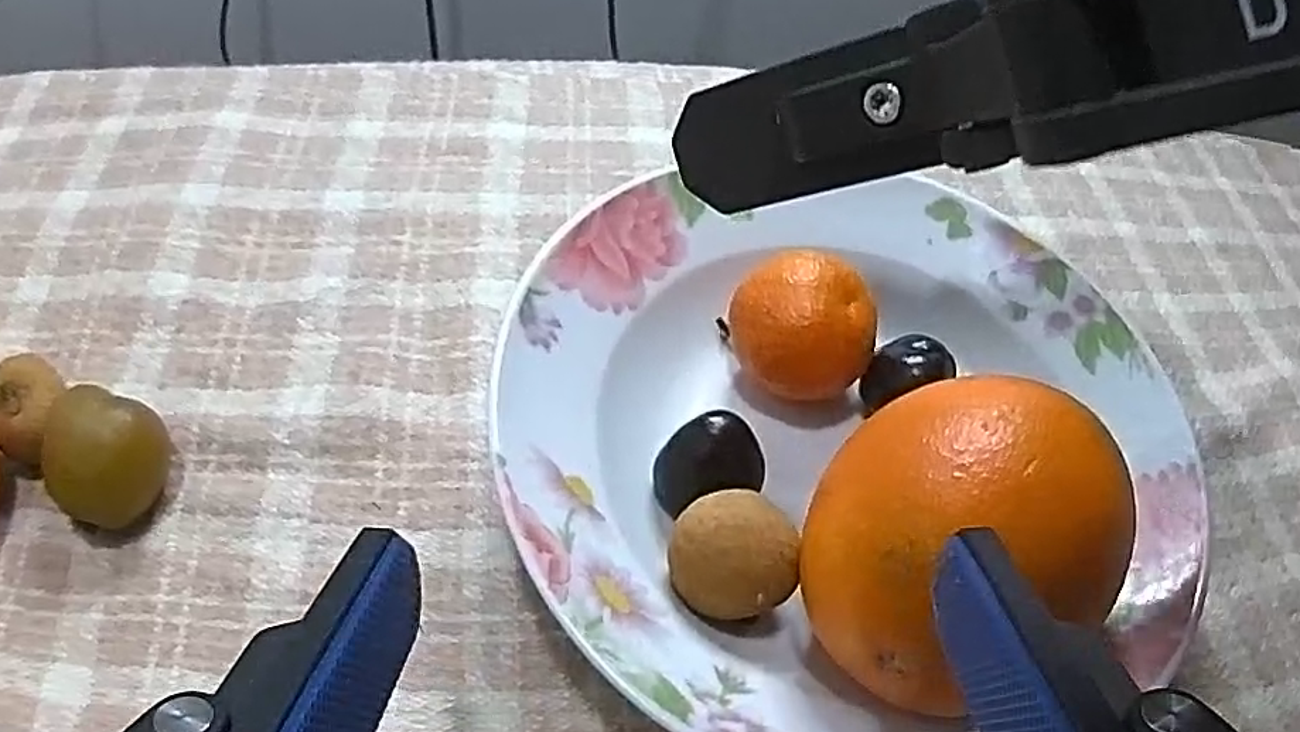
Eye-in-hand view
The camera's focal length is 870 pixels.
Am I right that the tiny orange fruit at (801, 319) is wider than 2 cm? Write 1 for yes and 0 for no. 1
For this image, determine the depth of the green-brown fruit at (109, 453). Approx. 16.2 cm
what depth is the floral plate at Approx. 20.9 cm
